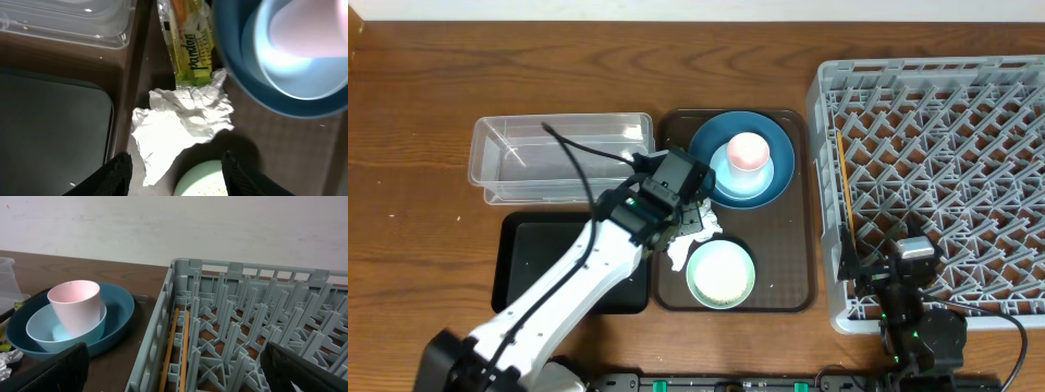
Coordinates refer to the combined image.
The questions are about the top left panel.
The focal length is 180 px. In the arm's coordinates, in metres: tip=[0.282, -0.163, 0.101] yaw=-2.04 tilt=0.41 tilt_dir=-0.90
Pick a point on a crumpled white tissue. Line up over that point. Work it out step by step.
Crumpled white tissue: pixel (182, 122)
Spot straight below the gripper: (160, 125)
Offset right in the picture ≈ 0.022 m
Offset up in the picture ≈ 0.003 m
Picture right, in the arm's axes = (cos(yaw), sin(yaw)) = (cos(-2.04), sin(-2.04)) = (-0.452, -0.892)
Picture up, in the arm's axes = (-sin(yaw), cos(yaw)) = (0.892, -0.452)
Move = offset right × picture right + offset up × picture up = 0.022 × (-0.452, -0.892) + 0.003 × (0.892, -0.452) = (-0.007, -0.021) m
Target = tip + move = (0.282, -0.163) + (-0.007, -0.021) = (0.275, -0.184) m
Length of the move = √((-0.007)² + (-0.021)²) = 0.022 m
Lined up already (within 0.02 m)? 0.022 ≥ 0.02, so no
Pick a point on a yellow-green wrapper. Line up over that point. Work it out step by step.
Yellow-green wrapper: pixel (187, 44)
Spot straight below the gripper: (160, 125)
Offset right in the picture ≈ 0.029 m
Offset up in the picture ≈ 0.082 m
Picture right, in the arm's axes = (cos(yaw), sin(yaw)) = (cos(-2.04), sin(-2.04)) = (-0.452, -0.892)
Picture up, in the arm's axes = (-sin(yaw), cos(yaw)) = (0.892, -0.452)
Move = offset right × picture right + offset up × picture up = 0.029 × (-0.452, -0.892) + 0.082 × (0.892, -0.452) = (0.060, -0.063) m
Target = tip + move = (0.282, -0.163) + (0.060, -0.063) = (0.342, -0.226) m
Length of the move = √(0.060² + (-0.063)²) = 0.087 m
Lined up already (within 0.02 m)? 0.087 ≥ 0.02, so no
